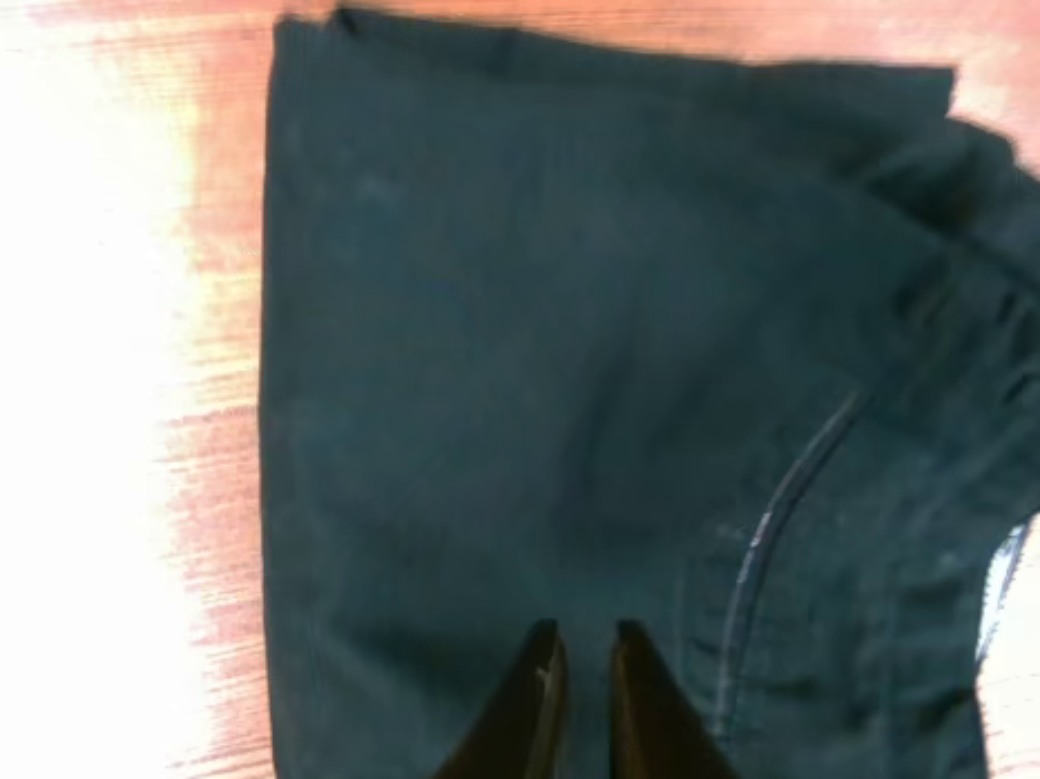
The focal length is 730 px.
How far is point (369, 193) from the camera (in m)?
0.21
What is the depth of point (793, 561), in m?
0.27
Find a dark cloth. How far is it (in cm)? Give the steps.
Location: (690, 371)
Endpoints: (724, 63), (724, 748)
Size in pixels = 748 - 63 = 685 px
Physical size ≈ 24.8 cm
Depth = focal length · physical size / size in pixels = 730 · 24.8 / 685 = 26.4 cm
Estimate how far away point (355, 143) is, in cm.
20.3
